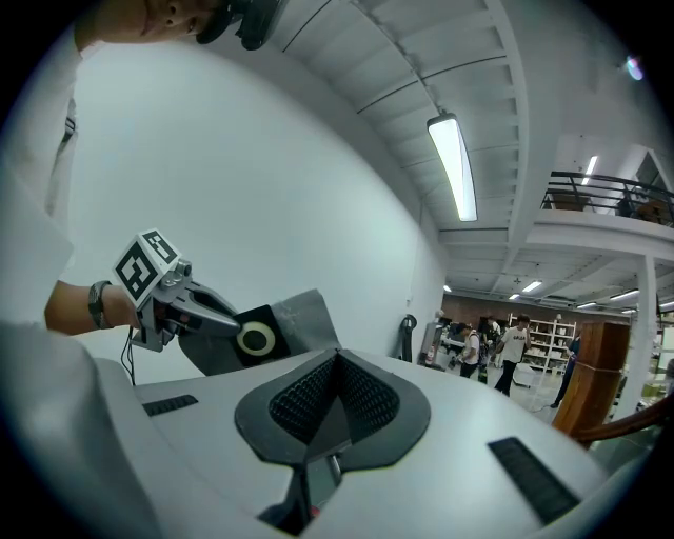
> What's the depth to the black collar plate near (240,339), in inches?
~8.0 inches
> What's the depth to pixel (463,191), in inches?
~39.6 inches
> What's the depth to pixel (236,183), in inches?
~20.1 inches
